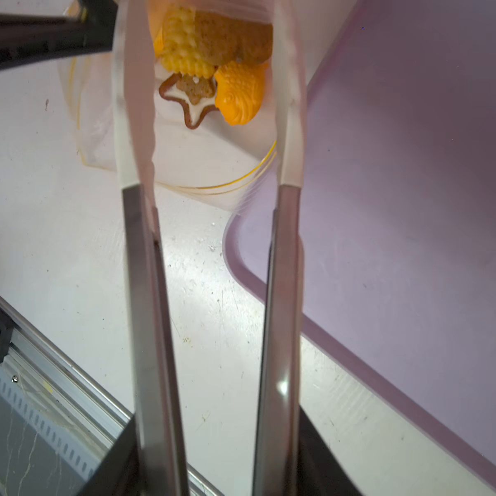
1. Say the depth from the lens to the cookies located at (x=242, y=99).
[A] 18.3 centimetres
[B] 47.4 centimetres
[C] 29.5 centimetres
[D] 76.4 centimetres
[A]
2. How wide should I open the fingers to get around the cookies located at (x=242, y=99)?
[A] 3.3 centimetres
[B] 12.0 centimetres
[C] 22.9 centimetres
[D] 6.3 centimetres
[A]
